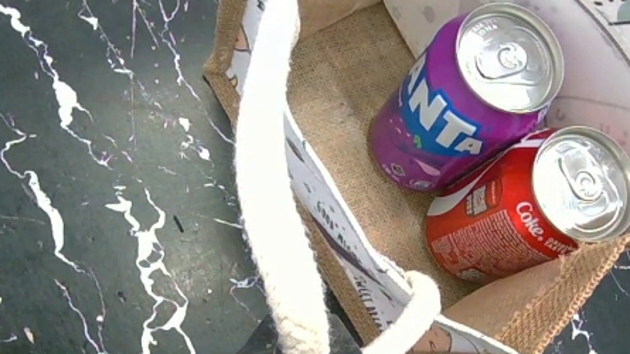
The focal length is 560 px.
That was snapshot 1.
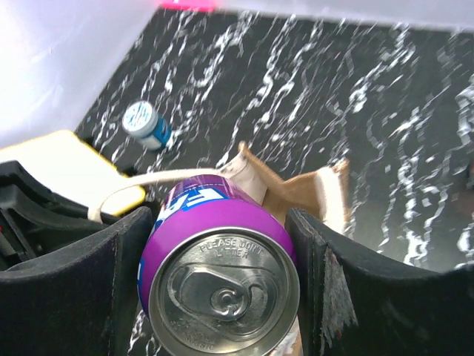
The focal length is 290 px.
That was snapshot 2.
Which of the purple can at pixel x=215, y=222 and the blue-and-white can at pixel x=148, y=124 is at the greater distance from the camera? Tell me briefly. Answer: I'd go with the blue-and-white can.
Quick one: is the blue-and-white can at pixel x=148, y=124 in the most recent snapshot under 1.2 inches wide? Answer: No.
